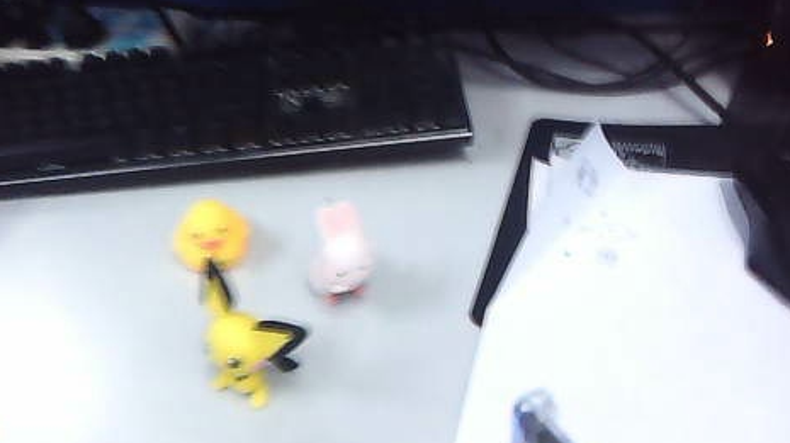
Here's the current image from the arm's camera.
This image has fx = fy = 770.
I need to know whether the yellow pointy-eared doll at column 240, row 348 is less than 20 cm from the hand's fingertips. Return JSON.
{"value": false}
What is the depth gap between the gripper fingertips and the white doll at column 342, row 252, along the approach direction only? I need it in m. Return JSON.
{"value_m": 0.242}
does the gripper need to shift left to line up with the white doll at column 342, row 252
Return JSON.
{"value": false}
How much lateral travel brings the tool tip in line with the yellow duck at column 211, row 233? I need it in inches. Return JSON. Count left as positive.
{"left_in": 2.4}
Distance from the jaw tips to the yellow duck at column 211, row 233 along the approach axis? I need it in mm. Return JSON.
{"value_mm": 287}
